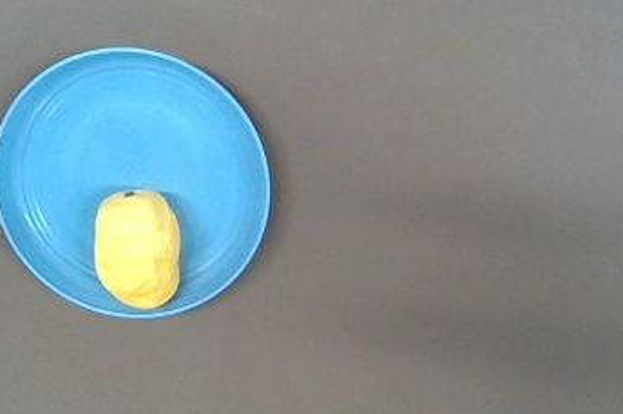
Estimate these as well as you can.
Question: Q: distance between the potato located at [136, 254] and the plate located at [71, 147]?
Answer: ~10 cm

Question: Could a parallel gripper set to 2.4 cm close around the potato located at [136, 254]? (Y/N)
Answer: N

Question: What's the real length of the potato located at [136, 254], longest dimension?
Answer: ~9 cm

